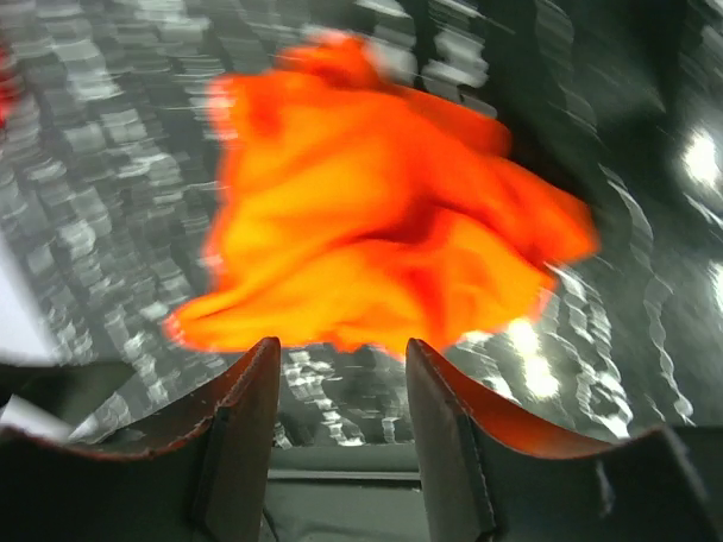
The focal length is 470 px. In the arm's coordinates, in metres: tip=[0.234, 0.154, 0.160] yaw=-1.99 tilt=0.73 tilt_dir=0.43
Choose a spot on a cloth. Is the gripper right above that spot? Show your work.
Cloth: at (381, 225)
Where the gripper would land: (462, 258)
Gap right in the image ~ -0.030 m
Gap up in the image ~ 0.018 m
Image right, in the arm's axes = (cos(yaw), sin(yaw)) = (cos(-1.99), sin(-1.99)) = (-0.407, -0.913)
Image up, in the arm's axes = (-sin(yaw), cos(yaw)) = (0.913, -0.407)
Move = gap right * image right + gap up * image up = -0.030 * (-0.407, -0.913) + 0.018 * (0.913, -0.407) = (0.029, 0.020) m
Goal = tip + move = (0.234, 0.154) + (0.029, 0.020) = (0.263, 0.174) m
Length of the move = sqrt(0.029**2 + 0.020**2) = 0.035 m
Lined up (within 0.02 m)? 0.035 >= 0.02, so no
